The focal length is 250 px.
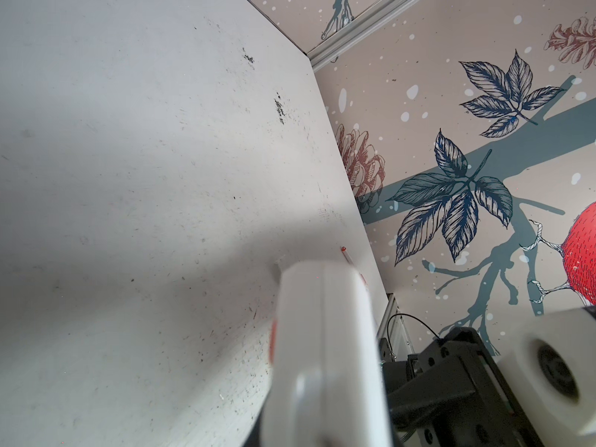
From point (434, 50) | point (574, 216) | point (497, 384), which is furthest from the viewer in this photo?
point (434, 50)

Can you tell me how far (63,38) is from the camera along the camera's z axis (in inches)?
8.22

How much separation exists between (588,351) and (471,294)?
693 millimetres

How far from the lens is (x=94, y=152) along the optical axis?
0.20 m

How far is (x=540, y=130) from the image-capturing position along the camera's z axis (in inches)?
20.59

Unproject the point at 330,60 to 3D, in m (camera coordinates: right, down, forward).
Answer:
(0.103, -0.472, 0.759)

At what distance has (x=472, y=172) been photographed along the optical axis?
60.6 cm

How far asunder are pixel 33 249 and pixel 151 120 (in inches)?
5.44

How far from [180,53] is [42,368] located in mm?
305

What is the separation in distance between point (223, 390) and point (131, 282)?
0.12 meters

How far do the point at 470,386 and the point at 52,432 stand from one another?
23.1cm

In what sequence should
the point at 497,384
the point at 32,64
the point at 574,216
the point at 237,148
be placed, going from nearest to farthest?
the point at 497,384
the point at 32,64
the point at 237,148
the point at 574,216

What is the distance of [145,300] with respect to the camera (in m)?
0.20

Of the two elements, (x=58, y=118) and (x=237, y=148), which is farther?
(x=237, y=148)

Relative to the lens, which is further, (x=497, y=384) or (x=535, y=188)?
(x=535, y=188)

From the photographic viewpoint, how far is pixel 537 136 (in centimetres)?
52.7

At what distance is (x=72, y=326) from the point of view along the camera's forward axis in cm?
16.8

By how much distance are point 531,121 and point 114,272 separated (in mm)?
791

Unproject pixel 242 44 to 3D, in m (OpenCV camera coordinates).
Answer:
(-0.093, -0.286, 0.433)

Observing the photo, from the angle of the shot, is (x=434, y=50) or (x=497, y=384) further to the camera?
(x=434, y=50)

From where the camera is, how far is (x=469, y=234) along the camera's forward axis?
0.63 metres

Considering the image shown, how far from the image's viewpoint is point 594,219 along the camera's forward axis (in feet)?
1.64

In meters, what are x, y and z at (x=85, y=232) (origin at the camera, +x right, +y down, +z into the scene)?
(-0.144, 0.005, 0.186)
